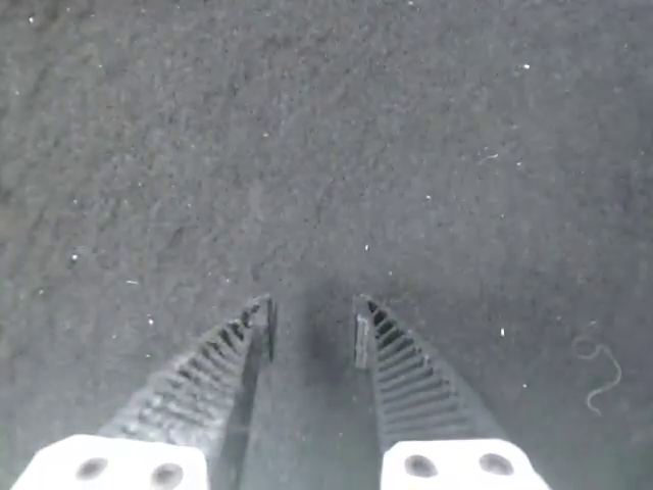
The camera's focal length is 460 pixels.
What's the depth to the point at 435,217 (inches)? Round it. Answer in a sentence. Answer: The point at 435,217 has a depth from the camera of 6 in.
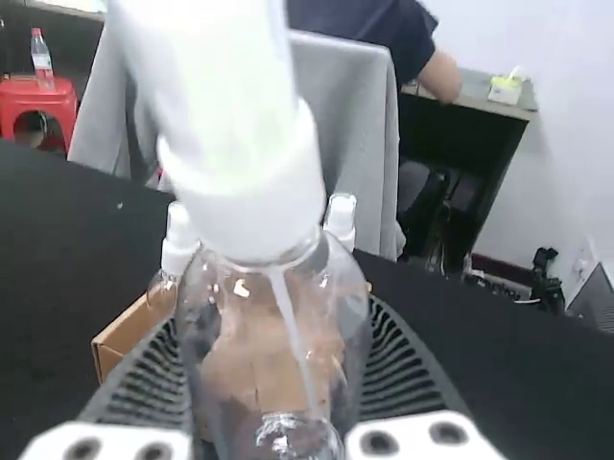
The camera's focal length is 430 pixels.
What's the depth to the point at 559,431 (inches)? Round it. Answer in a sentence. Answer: The point at 559,431 has a depth from the camera of 12 in.
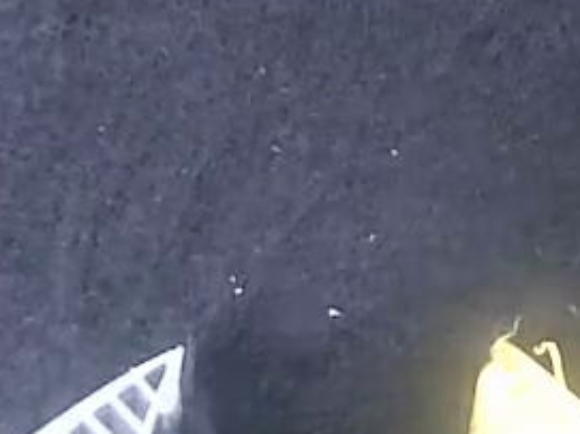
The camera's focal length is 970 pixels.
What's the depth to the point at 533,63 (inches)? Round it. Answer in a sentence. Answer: The point at 533,63 has a depth from the camera of 6 in.
